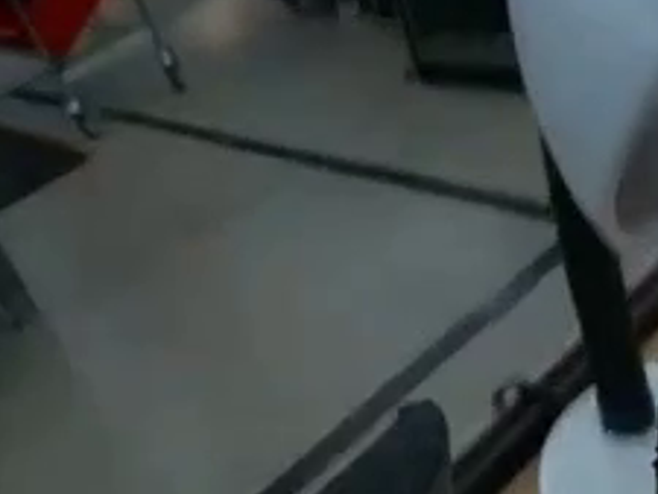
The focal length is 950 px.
How far into the scene is pixel 171,358, counting from the camera? Answer in m. Number only.
2.27
Report the depth value at pixel 261,270. Answer in m. Number only.
2.47
How far off is pixel 206,366 from whoever took this picture? Answer in m. Number only.
2.19
Report the point-to-point distance between pixel 352,127 and pixel 460,39. Answer in m. Number only.
0.45
Tell which is farther away: pixel 54,162 or pixel 299,296.
pixel 54,162
Between pixel 54,162 and pixel 171,358, how far is it? Answer in m. Number only.
1.69
Is the camera more than 2 m away from pixel 460,39? (yes/no)
Yes.
